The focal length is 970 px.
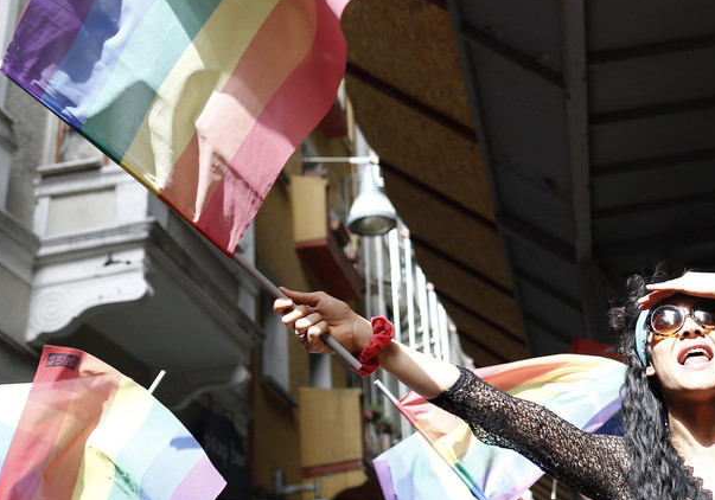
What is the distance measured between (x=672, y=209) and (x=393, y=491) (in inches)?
142

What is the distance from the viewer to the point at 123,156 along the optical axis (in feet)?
9.44

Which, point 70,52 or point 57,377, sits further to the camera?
point 57,377

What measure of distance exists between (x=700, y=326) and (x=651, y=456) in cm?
35

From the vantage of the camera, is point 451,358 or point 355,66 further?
point 451,358

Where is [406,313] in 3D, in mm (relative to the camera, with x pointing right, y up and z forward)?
(1294, -1684, 25671)

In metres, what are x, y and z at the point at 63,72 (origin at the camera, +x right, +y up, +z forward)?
(-0.87, 0.53, 2.99)

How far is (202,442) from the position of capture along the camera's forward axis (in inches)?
392

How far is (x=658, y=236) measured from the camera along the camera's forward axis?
8153 millimetres

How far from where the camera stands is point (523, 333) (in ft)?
39.5

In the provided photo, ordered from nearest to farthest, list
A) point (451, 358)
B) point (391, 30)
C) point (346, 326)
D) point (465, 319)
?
point (346, 326)
point (391, 30)
point (465, 319)
point (451, 358)

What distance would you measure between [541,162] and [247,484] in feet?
19.5

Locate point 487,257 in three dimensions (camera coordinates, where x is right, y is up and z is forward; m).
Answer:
(1.37, -0.08, 10.10)

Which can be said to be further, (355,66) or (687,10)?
(355,66)

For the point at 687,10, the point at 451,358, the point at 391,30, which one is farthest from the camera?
the point at 451,358

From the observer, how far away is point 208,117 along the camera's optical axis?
309 centimetres

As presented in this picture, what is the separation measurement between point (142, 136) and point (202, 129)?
0.61 ft

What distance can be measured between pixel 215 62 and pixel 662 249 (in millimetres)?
5949

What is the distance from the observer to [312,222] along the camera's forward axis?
52.9 ft

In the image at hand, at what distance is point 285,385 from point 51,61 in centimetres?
1180

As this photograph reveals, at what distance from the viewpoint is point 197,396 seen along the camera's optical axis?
1057 centimetres

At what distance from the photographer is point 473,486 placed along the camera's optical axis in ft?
13.9

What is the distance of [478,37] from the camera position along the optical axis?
618 cm
